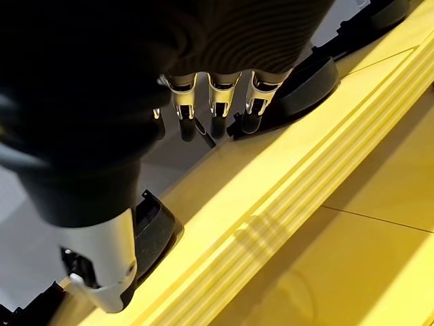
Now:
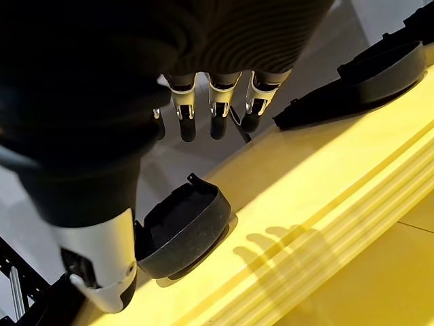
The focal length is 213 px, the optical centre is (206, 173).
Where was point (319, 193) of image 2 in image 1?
[244, 202]
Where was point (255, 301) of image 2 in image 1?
[188, 305]
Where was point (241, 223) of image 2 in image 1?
[185, 235]
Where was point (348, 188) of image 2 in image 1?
[263, 196]
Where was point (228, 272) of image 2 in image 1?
[167, 282]
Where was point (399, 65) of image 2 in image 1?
[311, 81]
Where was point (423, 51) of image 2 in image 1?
[334, 65]
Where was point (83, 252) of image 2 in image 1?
on the gripper
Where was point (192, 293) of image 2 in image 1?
[136, 307]
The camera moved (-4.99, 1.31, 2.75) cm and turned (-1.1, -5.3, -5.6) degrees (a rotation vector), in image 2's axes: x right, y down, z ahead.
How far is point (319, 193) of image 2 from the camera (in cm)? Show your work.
In image 1: (244, 202)
Lens distortion: small
Corrected for the turn = (244, 202) rotated by (1.1, 5.3, 5.6) degrees = (262, 203)
Parallax in x = 262 - 319 = -57 px
Pixels from centre = 262 - 206 = 56 px
Depth = (focal length * move right - pixels from centre * move ahead) / parallax = (213 * (-4.99) - 56 * 2.75) / (-57) = (-1062.87 - 154) / (-57) = -1216.87 / (-57) = 21.3 cm
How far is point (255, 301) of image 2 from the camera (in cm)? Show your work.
In image 1: (188, 305)
Lens distortion: small
Corrected for the turn = (188, 305) rotated by (1.1, 5.3, 5.6) degrees = (195, 297)
Parallax in x = 195 - 255 = -60 px
Pixels from centre = 195 - 206 = -11 px
Depth = (focal length * move right - pixels from centre * move ahead) / parallax = (213 * (-4.99) - (-11) * 2.75) / (-60) = (-1062.87 - (-30.25)) / (-60) = -1032.62 / (-60) = 17.2 cm
